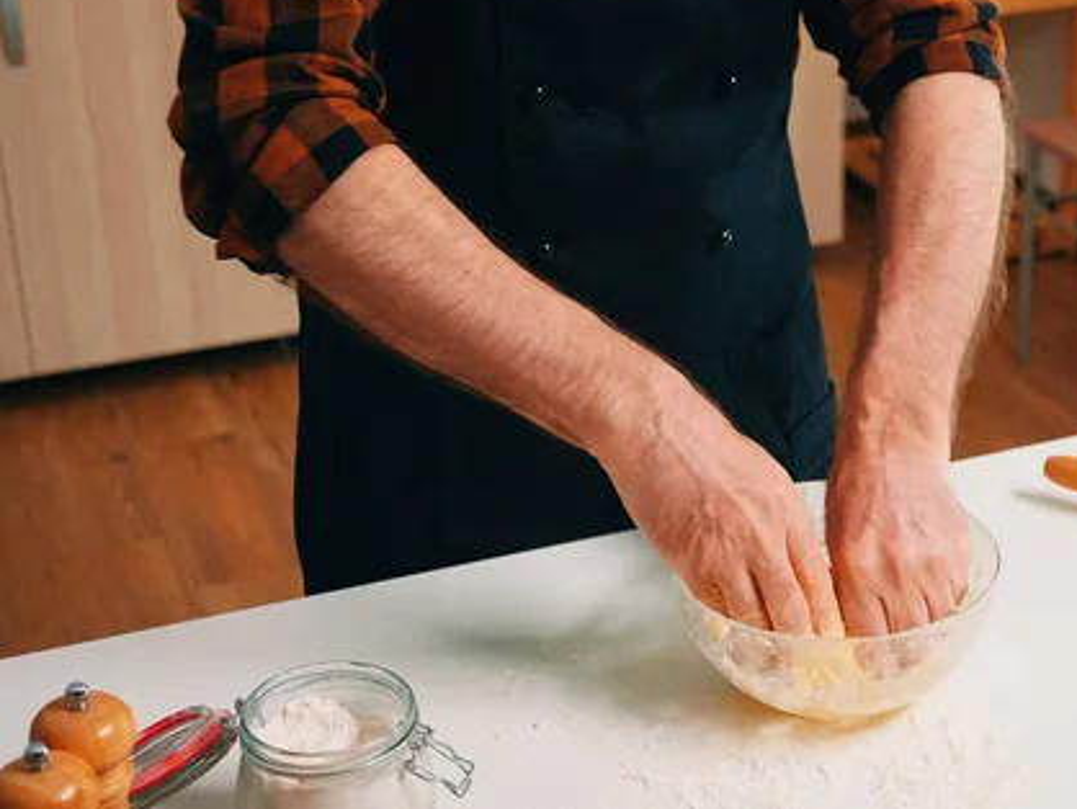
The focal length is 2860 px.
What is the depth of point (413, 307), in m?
1.801
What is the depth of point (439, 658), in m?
1.840
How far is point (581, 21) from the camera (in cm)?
201.7
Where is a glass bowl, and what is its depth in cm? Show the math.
Location: (848, 658)
Endpoints: (714, 668), (980, 627)
Size in pixels = √((980 − 714)² + (668 − 627)²) = 269 px
Physical size ≈ 16.5 cm
Depth = focal length × physical size / size in pixels = 2860 × 16.5 / 269 = 175.4 cm
